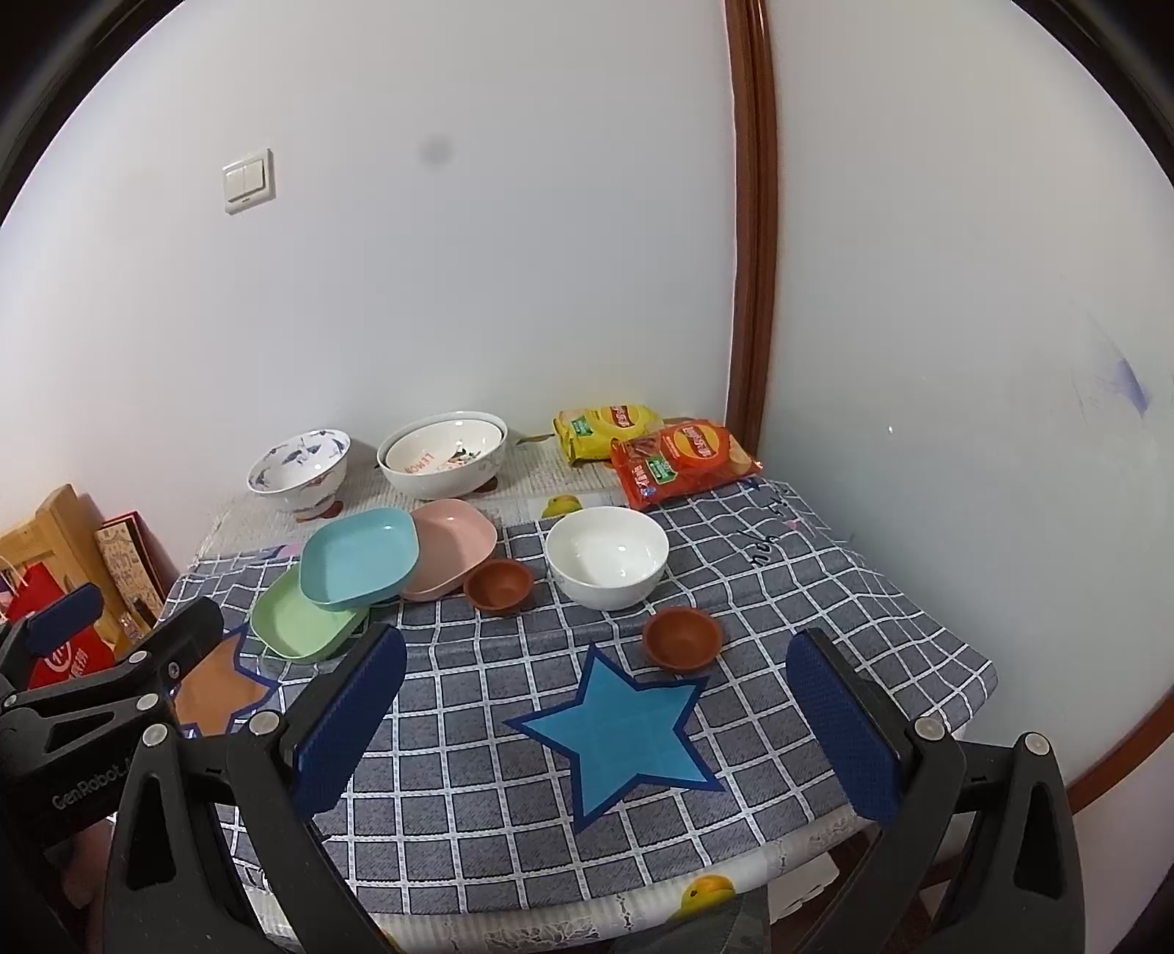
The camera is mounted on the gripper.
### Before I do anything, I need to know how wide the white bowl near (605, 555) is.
Probably around 12.0 centimetres.

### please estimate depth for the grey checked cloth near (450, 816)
27.0 centimetres.

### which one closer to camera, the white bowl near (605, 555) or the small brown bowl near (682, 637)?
The small brown bowl, it seems.

